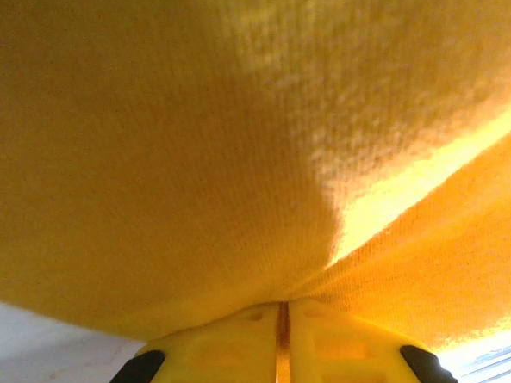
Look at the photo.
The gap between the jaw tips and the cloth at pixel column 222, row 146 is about 58 millimetres.
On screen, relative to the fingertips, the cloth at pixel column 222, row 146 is higher.
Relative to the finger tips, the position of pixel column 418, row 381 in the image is lower.
